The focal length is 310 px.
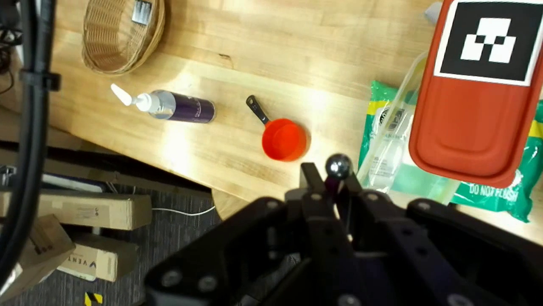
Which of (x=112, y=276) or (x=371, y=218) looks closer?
(x=371, y=218)

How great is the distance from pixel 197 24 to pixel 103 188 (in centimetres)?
149.5

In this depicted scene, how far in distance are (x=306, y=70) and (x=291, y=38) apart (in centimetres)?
6.5

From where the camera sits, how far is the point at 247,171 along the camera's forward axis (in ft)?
1.98

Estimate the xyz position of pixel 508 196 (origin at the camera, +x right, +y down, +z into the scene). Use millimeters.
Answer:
(317, 59, 418)

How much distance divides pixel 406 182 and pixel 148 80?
0.55 meters

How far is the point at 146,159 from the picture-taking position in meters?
0.69

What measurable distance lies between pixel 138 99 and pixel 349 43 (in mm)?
350

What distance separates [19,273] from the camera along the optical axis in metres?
1.36

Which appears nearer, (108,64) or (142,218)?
(108,64)

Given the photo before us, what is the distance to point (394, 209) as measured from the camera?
4.76 inches

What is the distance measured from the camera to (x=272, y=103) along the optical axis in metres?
0.58

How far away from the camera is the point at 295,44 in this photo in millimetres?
560

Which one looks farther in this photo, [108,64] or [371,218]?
[108,64]

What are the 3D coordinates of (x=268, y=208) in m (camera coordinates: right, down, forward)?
(-0.001, 0.021, 0.116)

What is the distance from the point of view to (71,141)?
77.0 centimetres

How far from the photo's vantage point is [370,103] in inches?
19.53

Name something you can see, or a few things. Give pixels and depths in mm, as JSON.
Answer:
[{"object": "green wipes packet", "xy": [526, 187], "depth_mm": 412}, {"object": "wicker basket", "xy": [157, 34], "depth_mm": 591}, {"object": "red lid", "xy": [466, 127], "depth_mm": 369}, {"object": "pump bottle", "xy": [190, 107], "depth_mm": 530}, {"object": "red measuring cup", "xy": [284, 140], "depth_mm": 548}]
